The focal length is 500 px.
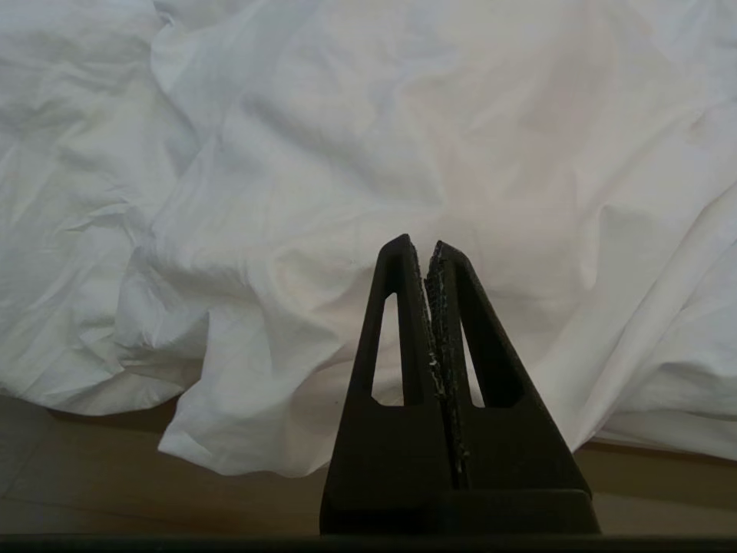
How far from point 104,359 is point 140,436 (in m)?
0.546

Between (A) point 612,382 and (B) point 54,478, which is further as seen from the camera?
(B) point 54,478

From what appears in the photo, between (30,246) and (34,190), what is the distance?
0.125 ft

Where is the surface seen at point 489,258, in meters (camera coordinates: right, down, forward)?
(0.055, -0.008, 0.221)

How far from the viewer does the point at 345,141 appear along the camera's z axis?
0.224m

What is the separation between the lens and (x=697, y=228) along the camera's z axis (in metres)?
0.276

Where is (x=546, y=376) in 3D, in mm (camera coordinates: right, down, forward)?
(96, 54, 263)

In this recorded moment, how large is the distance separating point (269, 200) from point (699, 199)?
243 mm

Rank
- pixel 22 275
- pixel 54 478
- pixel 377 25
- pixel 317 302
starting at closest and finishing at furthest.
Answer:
pixel 317 302 < pixel 377 25 < pixel 22 275 < pixel 54 478

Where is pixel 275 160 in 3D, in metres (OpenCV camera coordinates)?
(-0.042, -0.053, 0.229)

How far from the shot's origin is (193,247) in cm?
21.5

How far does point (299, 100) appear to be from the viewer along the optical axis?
237 millimetres

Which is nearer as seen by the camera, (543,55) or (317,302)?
(317,302)

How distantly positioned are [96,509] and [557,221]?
0.867 meters

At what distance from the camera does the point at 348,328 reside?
0.179 metres

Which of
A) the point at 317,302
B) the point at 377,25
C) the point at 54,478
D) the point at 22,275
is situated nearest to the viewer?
the point at 317,302

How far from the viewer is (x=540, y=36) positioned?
266mm

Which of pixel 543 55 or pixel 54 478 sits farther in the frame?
pixel 54 478

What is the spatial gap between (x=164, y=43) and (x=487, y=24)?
0.234m

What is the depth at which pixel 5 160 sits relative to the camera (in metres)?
0.342

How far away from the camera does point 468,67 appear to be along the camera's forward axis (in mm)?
241

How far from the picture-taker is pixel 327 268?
0.184m

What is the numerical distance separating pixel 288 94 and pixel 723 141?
26.5 centimetres
